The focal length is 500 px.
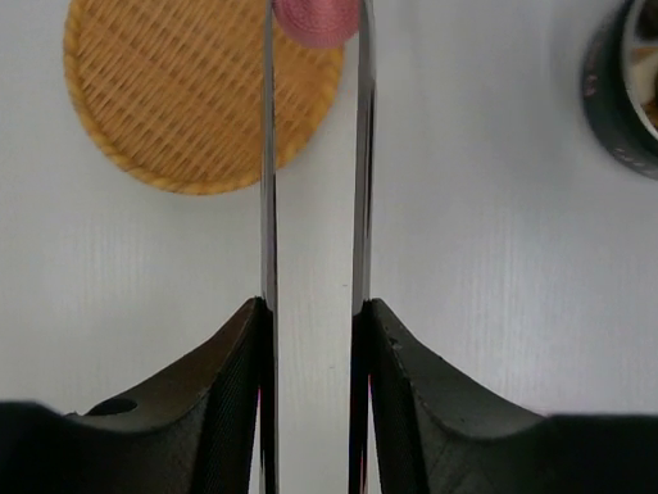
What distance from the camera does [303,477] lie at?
13.08 inches

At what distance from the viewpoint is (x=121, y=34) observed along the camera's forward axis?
0.313 m

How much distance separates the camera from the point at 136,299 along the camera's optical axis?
0.338 m

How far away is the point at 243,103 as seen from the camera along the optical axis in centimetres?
31.0

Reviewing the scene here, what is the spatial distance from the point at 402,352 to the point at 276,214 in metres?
0.230

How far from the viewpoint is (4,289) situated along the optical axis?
0.349 meters

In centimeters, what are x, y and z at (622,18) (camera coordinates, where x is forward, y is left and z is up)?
(23.9, -14.2, 11.1)

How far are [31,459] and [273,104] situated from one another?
0.948ft

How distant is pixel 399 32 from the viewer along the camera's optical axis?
0.305 m

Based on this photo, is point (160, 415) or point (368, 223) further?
point (368, 223)

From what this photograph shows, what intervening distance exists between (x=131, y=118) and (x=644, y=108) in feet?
0.963

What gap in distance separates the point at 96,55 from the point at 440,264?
253 mm

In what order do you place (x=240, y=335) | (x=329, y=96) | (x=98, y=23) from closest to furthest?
(x=240, y=335), (x=329, y=96), (x=98, y=23)

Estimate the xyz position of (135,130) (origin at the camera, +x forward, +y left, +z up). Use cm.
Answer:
(31.5, 12.3, 7.4)

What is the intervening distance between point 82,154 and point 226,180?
11.1 centimetres

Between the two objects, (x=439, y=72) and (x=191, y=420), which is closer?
(x=191, y=420)

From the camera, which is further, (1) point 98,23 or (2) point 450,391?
(1) point 98,23

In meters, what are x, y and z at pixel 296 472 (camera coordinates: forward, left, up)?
(0.333, 0.021, -0.149)

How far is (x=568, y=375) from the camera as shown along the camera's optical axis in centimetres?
30.8

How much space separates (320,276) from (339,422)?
0.315 feet

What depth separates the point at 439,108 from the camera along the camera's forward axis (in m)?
0.306

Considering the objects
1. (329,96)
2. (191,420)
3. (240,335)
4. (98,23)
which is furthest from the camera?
(98,23)

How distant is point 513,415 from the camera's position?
70 mm
